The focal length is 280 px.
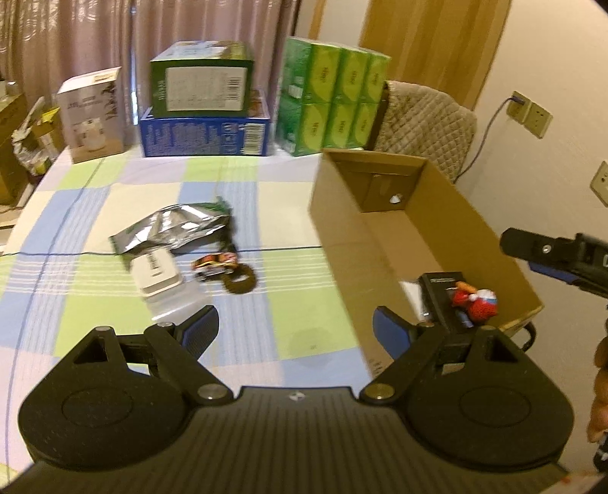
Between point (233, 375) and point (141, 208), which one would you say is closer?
point (233, 375)

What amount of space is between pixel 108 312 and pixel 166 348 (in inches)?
12.24

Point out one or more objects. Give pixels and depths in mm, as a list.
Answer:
- foil pouch (170, 227): 379 mm
- cardboard box (342, 243): 372 mm

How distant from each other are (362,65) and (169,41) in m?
1.138

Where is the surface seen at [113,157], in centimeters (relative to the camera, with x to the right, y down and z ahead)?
(-42.7, -20.0, 51.4)

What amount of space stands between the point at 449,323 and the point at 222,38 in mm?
1522

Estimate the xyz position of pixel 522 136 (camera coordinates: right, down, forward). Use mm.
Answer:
(683, -338, 645)

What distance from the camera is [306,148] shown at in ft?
2.069

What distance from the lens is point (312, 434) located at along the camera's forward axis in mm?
48

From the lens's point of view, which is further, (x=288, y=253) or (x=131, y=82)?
(x=131, y=82)

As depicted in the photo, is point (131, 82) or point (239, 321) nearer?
point (239, 321)

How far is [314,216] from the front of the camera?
475 mm

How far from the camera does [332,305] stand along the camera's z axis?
0.382m

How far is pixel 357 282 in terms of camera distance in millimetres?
339

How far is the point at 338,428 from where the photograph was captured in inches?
1.95

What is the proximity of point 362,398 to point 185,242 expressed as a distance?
0.377m

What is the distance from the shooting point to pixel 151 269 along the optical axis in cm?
33.0

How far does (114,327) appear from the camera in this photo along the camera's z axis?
0.290m
